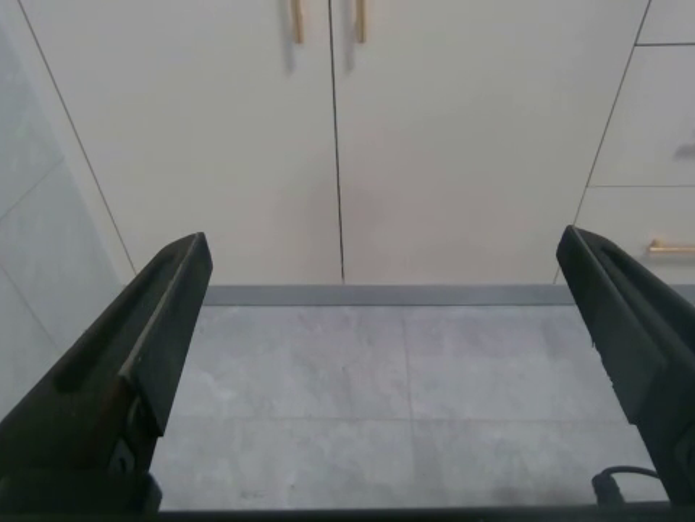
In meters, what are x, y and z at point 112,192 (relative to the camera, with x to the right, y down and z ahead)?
(-0.394, -0.115, 0.782)

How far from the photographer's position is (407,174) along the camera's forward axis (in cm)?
76.6

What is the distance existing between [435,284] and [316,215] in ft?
0.921

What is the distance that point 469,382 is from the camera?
0.875m

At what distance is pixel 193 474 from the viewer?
29.33 inches

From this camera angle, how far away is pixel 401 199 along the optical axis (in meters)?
0.798

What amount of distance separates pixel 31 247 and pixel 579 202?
0.866 meters

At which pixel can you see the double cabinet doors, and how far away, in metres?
[325, 116], 0.702 metres

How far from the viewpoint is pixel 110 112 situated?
0.692 meters

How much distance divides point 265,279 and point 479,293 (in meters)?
0.454

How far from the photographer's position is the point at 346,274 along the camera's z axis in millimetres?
913

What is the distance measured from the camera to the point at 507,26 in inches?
24.29

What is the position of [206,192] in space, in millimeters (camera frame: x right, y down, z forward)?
(-237, -115, 785)

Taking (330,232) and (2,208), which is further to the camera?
(330,232)

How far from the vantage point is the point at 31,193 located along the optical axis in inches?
26.27

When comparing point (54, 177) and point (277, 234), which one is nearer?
point (54, 177)

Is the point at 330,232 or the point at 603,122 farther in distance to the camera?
the point at 330,232

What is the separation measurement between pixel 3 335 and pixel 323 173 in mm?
504
